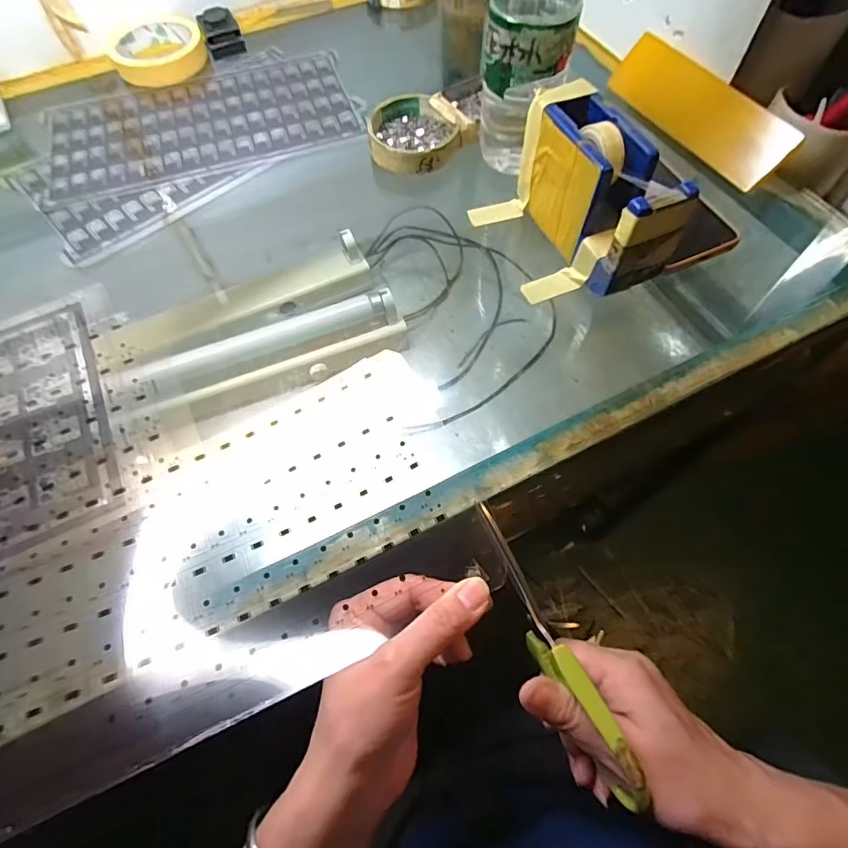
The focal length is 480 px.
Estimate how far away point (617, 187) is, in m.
0.32
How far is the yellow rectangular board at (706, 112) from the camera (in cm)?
42.3
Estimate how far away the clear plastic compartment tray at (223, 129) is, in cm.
47.3
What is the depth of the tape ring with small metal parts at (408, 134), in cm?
43.4
